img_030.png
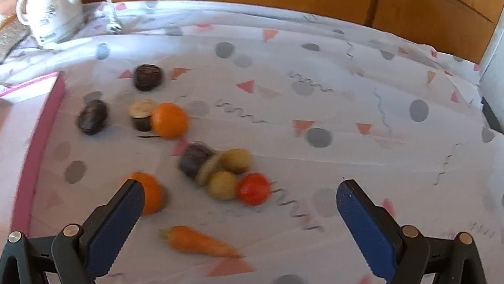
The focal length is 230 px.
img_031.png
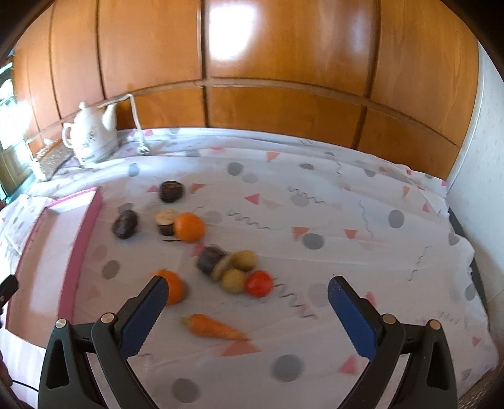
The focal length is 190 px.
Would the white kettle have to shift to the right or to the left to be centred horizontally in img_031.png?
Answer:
Right
